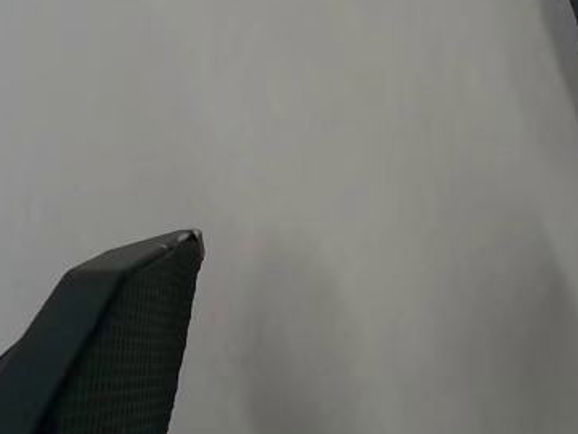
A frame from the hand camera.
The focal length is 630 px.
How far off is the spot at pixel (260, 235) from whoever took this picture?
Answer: 12.7 cm.
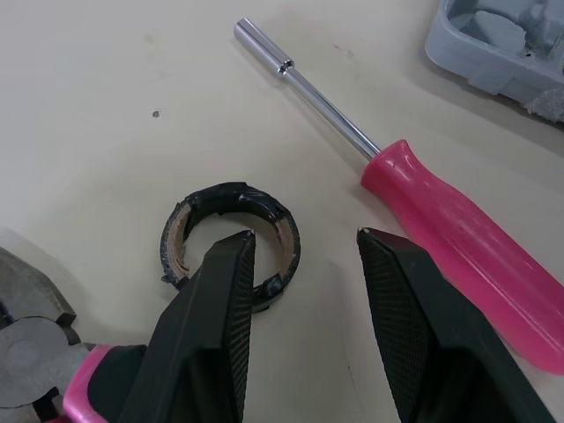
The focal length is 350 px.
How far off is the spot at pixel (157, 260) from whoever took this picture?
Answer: 10.5 cm.
